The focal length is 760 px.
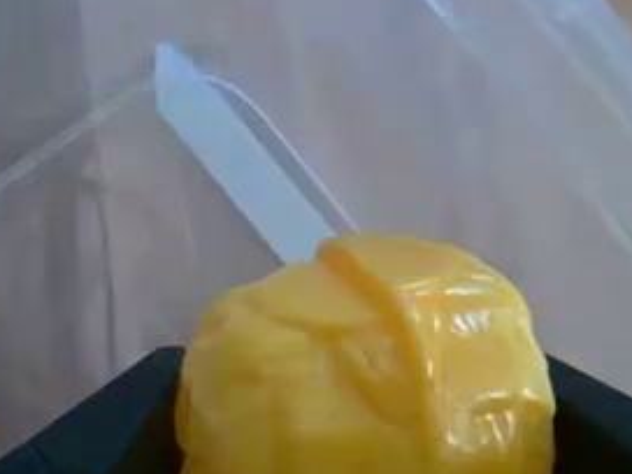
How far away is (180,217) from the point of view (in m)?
0.15

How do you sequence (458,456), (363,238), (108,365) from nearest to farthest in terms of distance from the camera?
(458,456) < (363,238) < (108,365)

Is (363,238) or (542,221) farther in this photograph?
(542,221)

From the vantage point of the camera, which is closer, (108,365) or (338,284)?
(338,284)

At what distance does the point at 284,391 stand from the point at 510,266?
3.61 inches

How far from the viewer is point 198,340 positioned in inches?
3.56

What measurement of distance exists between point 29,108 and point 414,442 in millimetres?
112

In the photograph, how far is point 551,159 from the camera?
16.5 centimetres

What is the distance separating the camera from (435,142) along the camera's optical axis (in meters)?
0.16

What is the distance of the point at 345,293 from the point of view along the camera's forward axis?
8.9 cm

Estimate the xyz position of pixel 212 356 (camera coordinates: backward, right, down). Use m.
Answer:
(-0.086, -0.012, 0.014)

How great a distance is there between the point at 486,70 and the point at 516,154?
0.02 meters

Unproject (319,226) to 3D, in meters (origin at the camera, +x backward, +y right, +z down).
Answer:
(-0.156, 0.000, -0.002)

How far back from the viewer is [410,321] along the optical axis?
82mm

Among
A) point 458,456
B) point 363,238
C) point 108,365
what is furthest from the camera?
point 108,365

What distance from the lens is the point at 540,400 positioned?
85 millimetres

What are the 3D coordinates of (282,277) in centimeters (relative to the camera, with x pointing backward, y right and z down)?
(-9.4, -0.4, 0.5)

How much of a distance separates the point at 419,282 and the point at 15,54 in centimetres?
10.8

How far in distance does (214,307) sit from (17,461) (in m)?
0.03

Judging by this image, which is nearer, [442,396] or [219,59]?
[442,396]

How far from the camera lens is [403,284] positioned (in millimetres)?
86

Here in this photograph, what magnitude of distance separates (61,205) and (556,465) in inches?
4.16

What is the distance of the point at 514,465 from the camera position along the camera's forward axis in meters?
0.08
